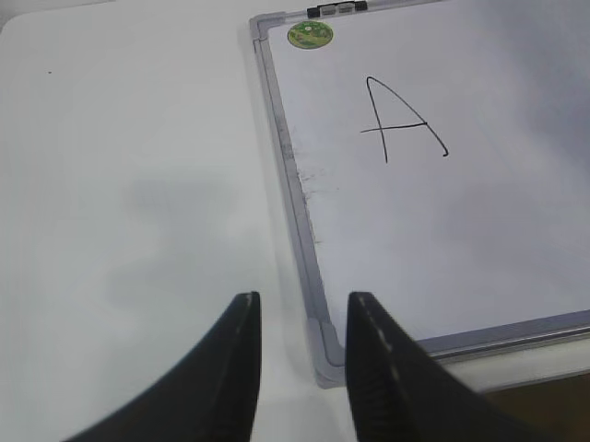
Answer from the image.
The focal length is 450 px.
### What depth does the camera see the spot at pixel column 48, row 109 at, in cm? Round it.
Approximately 51 centimeters

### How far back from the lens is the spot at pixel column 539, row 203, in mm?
Approximately 391 millimeters

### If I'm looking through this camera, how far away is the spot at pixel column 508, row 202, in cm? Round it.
Approximately 39 centimeters

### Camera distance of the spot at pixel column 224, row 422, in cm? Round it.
Approximately 7 centimeters

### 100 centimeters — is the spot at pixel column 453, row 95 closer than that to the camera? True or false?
True

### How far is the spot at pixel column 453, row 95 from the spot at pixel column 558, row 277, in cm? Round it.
Approximately 21 centimeters

